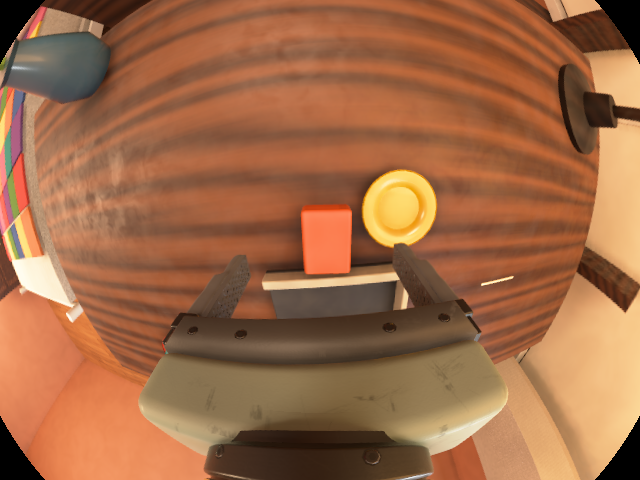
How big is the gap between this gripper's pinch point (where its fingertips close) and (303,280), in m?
0.084

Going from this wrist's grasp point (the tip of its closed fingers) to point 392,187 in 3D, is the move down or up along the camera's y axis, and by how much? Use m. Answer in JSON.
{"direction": "up", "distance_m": 0.071}

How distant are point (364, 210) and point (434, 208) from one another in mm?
82

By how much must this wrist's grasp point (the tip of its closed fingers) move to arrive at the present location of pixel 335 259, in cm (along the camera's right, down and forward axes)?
(1.6, 0.5, 6.6)

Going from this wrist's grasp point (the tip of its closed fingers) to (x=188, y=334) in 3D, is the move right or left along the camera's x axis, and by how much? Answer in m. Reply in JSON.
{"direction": "left", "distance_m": 0.049}

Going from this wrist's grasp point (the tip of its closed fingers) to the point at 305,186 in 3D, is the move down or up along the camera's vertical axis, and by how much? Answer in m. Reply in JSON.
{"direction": "up", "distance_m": 0.072}

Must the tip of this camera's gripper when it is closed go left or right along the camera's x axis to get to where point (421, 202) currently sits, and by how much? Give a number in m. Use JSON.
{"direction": "right", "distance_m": 0.113}

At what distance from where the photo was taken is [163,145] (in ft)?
0.669

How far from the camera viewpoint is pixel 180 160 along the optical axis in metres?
0.213

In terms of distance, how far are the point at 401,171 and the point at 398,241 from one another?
78 millimetres

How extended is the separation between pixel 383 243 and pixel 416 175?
83 mm

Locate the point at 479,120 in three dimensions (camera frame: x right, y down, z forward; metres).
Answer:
(0.194, -0.145, 0.190)

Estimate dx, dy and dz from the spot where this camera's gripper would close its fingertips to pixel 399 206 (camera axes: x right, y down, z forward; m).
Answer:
(0.088, -0.053, 0.067)

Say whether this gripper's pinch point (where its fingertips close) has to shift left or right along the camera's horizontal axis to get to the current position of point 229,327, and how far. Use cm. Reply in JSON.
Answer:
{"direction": "left", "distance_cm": 3.3}

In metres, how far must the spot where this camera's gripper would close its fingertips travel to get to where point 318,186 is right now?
0.097

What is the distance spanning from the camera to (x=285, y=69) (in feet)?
0.583

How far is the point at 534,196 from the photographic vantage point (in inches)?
8.73

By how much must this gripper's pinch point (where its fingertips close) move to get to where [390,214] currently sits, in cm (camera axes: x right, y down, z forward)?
(7.8, -4.4, 7.1)

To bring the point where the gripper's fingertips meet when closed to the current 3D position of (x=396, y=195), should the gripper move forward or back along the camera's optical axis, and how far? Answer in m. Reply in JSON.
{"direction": "forward", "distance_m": 0.062}

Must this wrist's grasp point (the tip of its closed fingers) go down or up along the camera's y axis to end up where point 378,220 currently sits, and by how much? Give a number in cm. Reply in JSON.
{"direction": "up", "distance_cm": 3.7}
